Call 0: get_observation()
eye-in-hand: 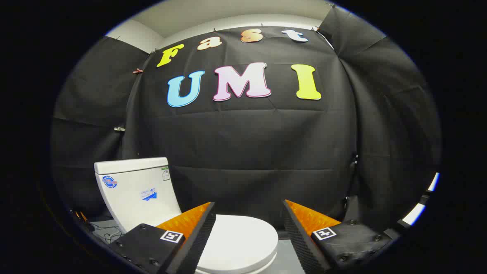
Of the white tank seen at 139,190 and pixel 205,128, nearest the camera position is the white tank seen at 139,190.
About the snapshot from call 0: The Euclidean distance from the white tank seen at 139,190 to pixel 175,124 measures 0.600 meters.
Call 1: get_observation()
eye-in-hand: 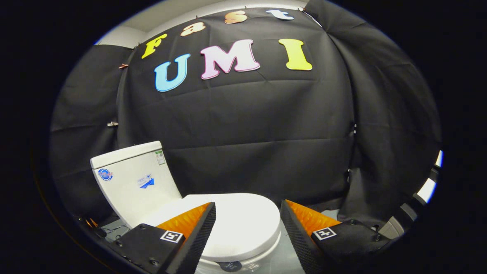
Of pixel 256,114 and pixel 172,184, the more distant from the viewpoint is pixel 256,114.
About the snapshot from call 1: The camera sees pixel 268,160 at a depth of 0.736 meters.
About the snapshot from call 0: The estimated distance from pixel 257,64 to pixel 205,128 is 0.601 meters.
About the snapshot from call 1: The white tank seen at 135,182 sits 0.345 meters from the camera.
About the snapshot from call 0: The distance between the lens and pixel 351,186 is 0.617 meters.
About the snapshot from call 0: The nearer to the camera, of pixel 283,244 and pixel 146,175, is pixel 146,175.
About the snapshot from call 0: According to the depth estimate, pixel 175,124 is 0.851 meters from the camera.
